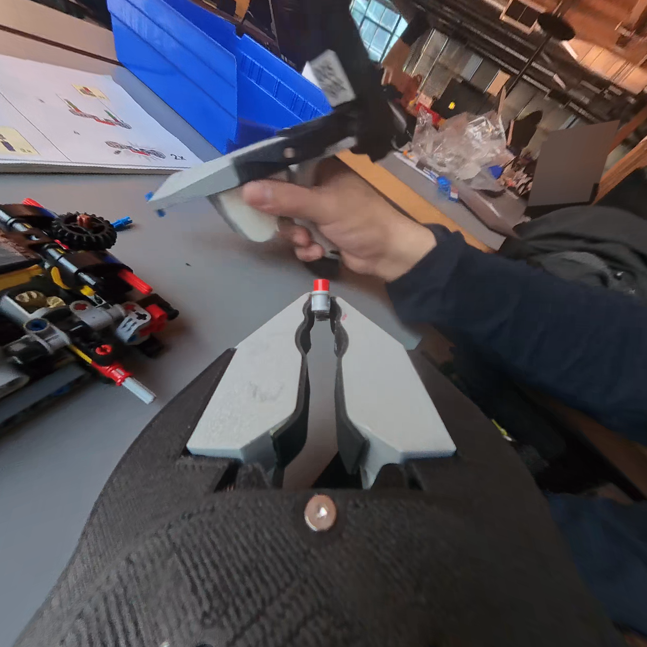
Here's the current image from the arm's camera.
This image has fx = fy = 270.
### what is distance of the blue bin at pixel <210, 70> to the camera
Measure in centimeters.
31

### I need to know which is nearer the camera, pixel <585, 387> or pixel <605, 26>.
pixel <585, 387>

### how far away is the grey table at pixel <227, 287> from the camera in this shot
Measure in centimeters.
21

